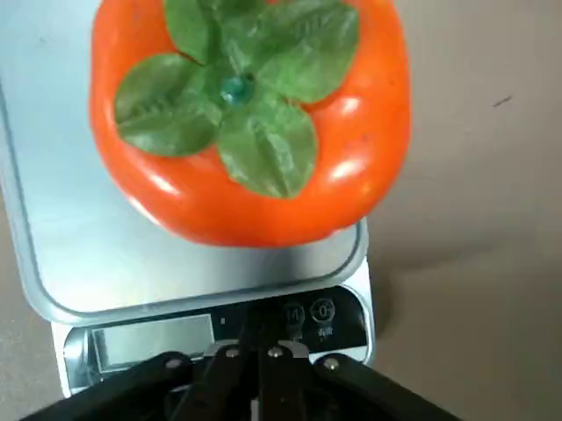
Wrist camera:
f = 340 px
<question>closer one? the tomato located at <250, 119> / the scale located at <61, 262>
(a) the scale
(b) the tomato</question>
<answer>b</answer>
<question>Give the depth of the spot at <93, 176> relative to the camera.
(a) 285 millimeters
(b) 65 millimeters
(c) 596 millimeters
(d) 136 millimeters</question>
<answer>d</answer>
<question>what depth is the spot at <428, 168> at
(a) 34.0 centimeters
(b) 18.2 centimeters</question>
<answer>b</answer>
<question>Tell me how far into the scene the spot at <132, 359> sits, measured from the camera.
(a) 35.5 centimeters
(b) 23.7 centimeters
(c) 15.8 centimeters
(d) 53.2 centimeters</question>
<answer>c</answer>
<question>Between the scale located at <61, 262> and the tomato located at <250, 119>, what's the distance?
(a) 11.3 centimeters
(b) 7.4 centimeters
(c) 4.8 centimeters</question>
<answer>a</answer>
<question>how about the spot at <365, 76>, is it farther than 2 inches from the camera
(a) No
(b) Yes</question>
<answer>b</answer>
